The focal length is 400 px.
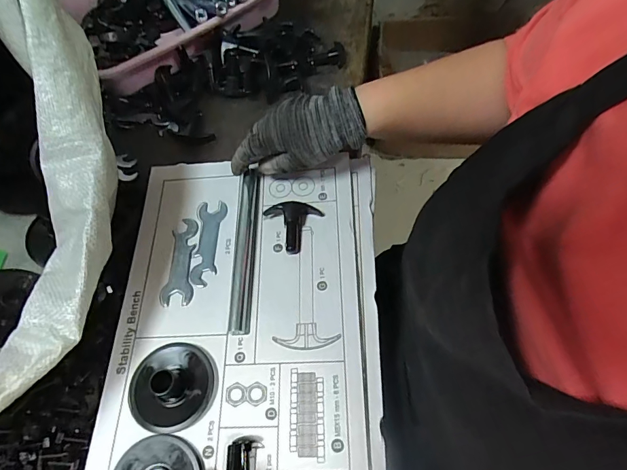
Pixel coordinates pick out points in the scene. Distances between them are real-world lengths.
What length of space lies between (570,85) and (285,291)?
0.880 feet

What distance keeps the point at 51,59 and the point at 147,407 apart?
0.297 m

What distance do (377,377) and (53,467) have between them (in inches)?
10.99

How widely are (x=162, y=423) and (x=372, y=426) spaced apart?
172 mm

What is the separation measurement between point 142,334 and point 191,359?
0.057m

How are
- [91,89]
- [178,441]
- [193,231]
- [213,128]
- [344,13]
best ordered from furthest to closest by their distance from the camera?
[344,13] > [213,128] > [193,231] > [91,89] > [178,441]

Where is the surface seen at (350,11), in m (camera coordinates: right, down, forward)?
(0.055, -0.332, 0.598)

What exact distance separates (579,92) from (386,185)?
3.564 feet

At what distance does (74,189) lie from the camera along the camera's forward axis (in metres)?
0.339

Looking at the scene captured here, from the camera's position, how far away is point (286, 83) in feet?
1.726

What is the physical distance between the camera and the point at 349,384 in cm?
33.5

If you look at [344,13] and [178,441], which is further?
[344,13]

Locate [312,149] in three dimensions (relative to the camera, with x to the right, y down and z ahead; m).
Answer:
(-0.001, -0.080, 0.375)

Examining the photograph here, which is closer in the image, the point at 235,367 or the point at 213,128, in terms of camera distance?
the point at 235,367

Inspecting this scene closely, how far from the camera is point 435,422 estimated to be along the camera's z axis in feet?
0.937

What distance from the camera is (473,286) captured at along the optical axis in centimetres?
18.3

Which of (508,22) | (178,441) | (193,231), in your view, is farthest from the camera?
(508,22)

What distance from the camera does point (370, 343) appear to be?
0.351 metres

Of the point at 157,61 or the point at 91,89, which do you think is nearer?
the point at 91,89

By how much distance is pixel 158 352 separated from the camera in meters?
0.359

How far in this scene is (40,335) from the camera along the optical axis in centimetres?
31.2

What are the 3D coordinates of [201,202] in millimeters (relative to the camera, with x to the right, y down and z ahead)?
(-120, -35, 432)

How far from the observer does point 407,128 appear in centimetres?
38.5
